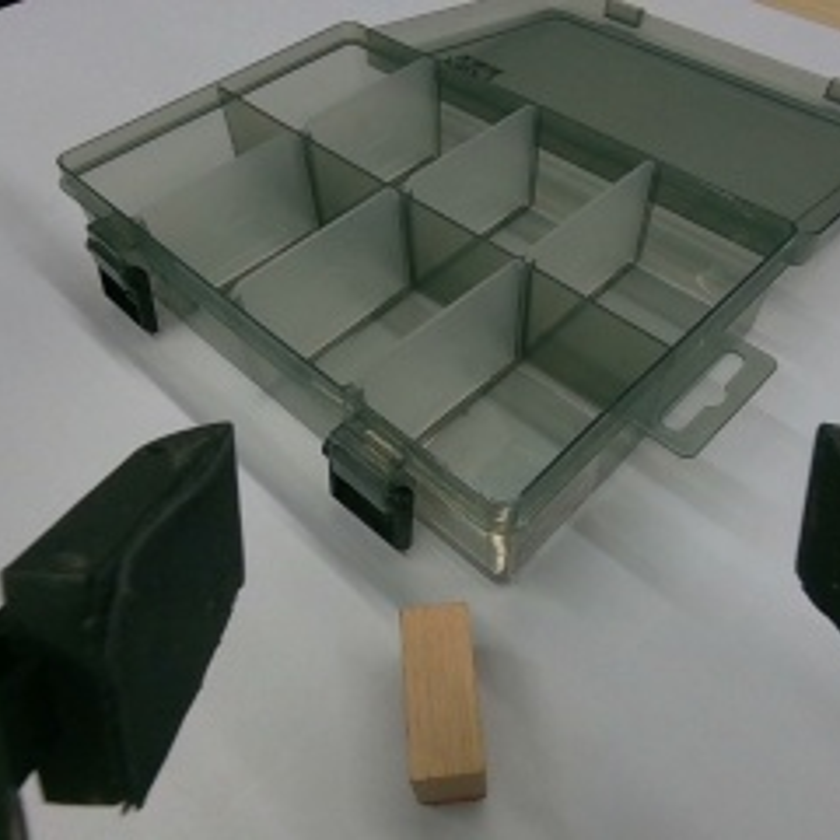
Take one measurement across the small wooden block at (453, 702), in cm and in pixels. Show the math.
True span ~ 1.4 cm
Endpoints: (409, 707), (479, 700)
Apparent span = sqrt((479 - 409)**2 + (707 - 700)**2) = 70 px
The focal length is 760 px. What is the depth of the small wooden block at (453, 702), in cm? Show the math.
Distance from the camera = focal length * true span / apparent span = 760 * 1.4 / 70 = 15.2 cm
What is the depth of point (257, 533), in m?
0.205
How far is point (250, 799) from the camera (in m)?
0.165
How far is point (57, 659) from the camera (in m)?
0.063
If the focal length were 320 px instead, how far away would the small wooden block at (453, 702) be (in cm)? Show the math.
Distance from the camera = focal length * true span / apparent span = 320 * 1.4 / 70 = 6.4 cm
